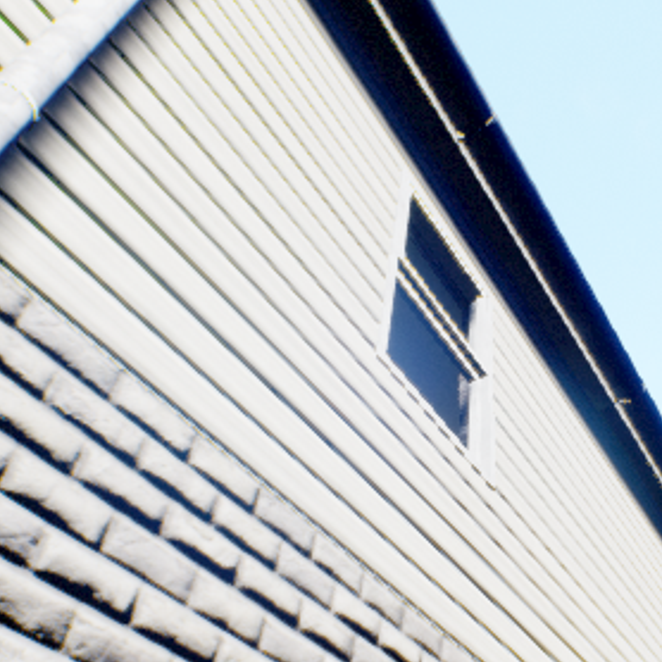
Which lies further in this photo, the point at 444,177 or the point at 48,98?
the point at 444,177

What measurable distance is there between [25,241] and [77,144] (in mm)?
416

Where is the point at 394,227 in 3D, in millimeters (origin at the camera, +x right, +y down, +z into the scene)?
(349, -512, 3951)

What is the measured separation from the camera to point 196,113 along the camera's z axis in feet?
9.34

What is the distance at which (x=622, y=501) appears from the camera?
5.85m

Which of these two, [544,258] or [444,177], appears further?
[544,258]

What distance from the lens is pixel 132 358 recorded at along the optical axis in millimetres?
2090

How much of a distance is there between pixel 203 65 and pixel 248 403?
4.40 ft

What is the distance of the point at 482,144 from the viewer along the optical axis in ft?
16.2

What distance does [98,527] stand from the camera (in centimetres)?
178

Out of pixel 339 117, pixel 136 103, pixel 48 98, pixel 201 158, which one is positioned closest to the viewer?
pixel 48 98

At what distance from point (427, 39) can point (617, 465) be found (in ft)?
12.3

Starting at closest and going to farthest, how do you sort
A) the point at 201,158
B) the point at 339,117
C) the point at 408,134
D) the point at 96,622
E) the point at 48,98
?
the point at 96,622 < the point at 48,98 < the point at 201,158 < the point at 339,117 < the point at 408,134

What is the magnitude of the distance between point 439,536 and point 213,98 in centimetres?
185

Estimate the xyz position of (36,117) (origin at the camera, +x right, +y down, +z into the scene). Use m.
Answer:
(-0.65, -0.48, 2.02)

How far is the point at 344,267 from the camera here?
3.30 m

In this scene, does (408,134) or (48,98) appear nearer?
(48,98)

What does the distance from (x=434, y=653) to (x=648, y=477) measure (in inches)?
192

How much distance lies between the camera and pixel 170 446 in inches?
81.0

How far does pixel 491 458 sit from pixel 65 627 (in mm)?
2566

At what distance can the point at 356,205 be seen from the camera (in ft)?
12.0

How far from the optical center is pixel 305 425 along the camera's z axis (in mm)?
2590

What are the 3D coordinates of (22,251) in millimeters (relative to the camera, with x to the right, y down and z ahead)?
(-676, -168, 1965)
